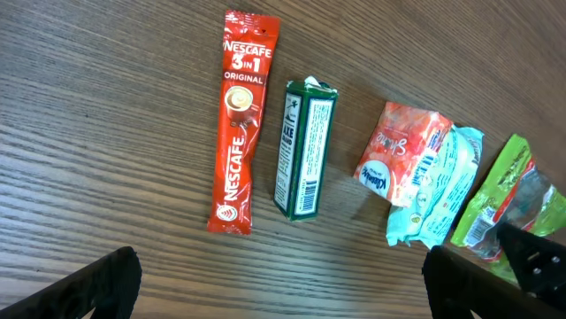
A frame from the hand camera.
The depth at the red Nescafe stick is 19.3 cm.
The depth at the teal packet at pixel (438, 194) is 25.7 cm.
The depth at the red-orange packet at pixel (402, 155) is 21.3 cm.
The depth at the dark green box is 19.2 cm.
The depth at the green snack packet at pixel (496, 198) is 32.6 cm.
